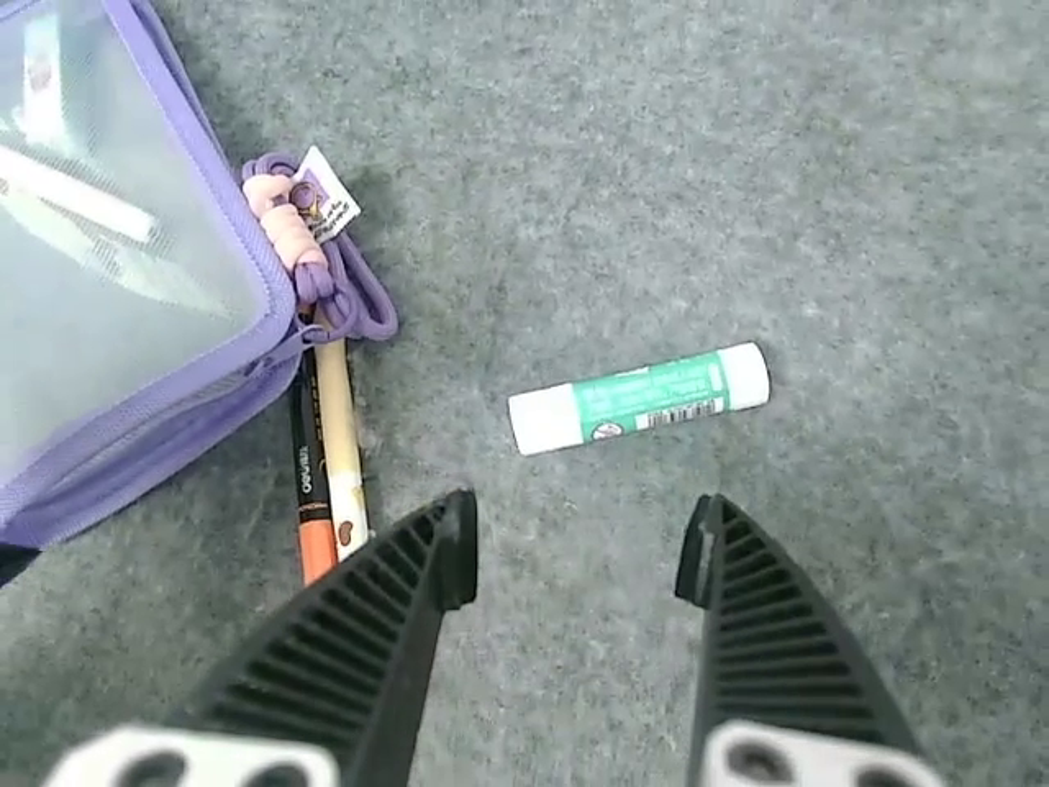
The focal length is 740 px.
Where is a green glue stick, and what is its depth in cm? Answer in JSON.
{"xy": [640, 399], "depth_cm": 23.5}
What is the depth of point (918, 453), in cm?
24.0
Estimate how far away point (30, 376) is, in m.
0.243
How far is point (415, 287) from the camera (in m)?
0.276
